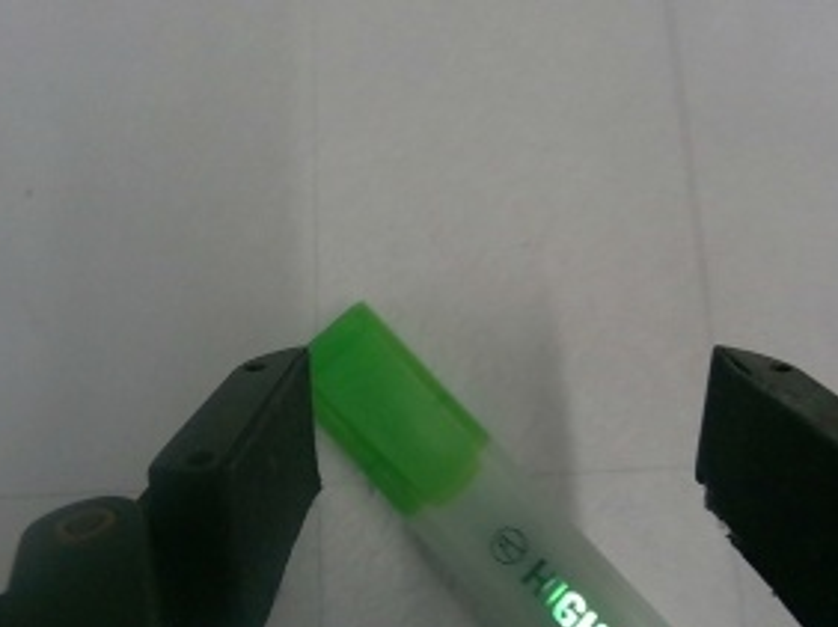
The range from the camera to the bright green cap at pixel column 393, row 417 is 5.4 in.
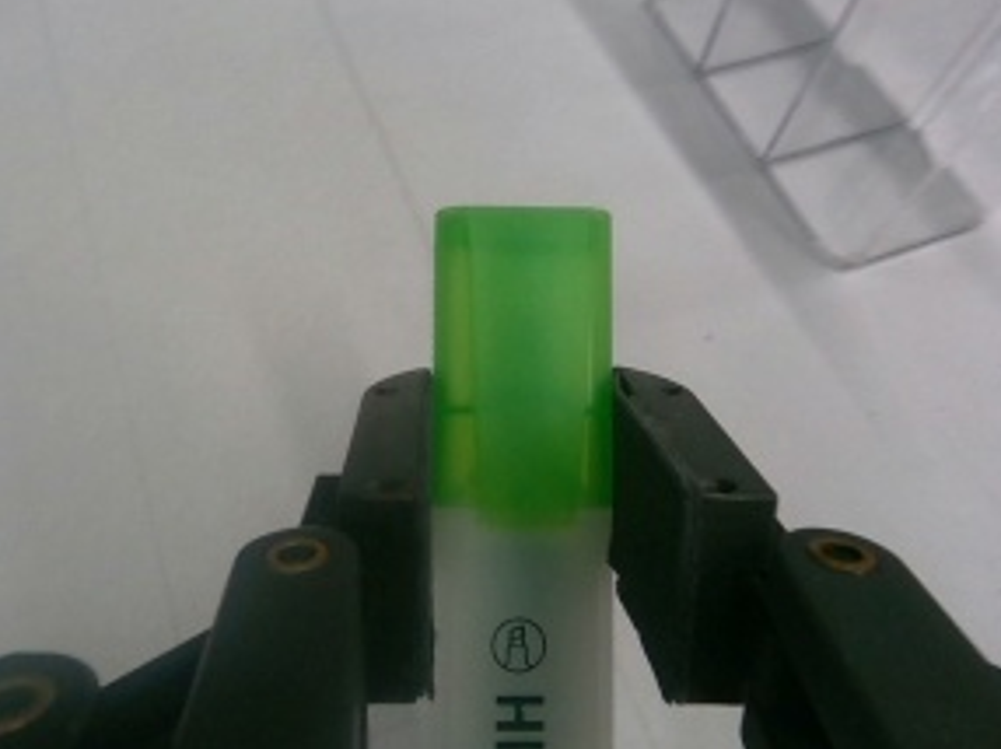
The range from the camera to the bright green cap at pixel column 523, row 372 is 3.6 in.
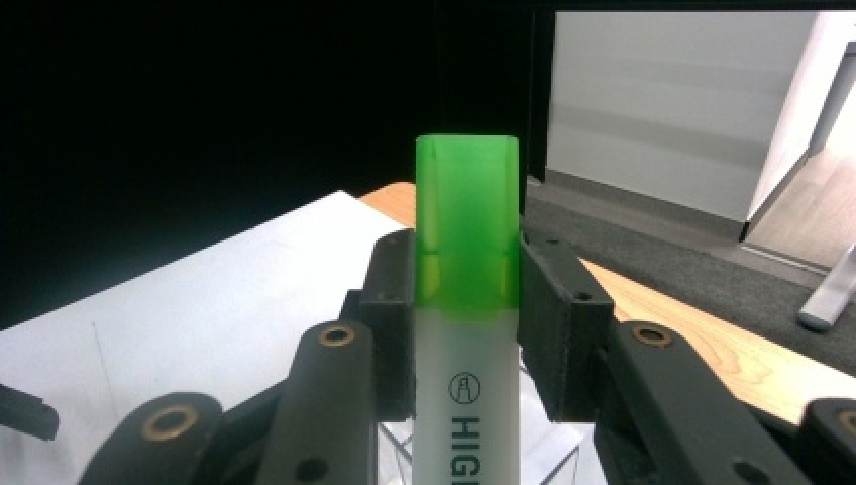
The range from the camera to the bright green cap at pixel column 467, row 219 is 3.7 in.
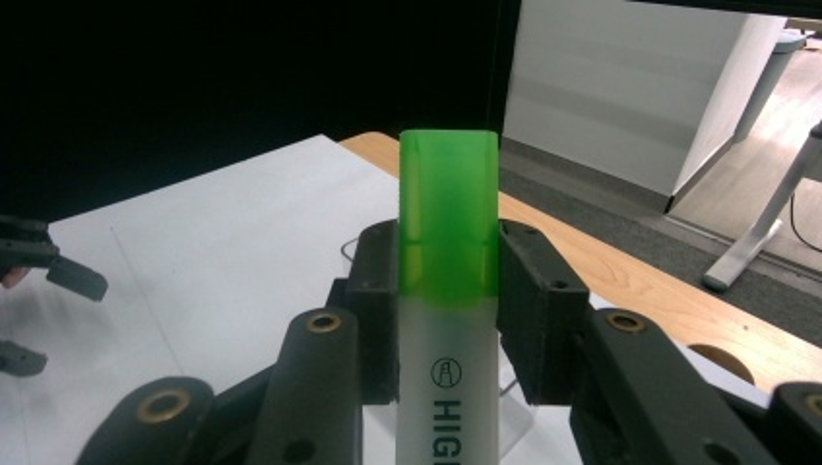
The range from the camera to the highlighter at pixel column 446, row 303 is 3.6 in.
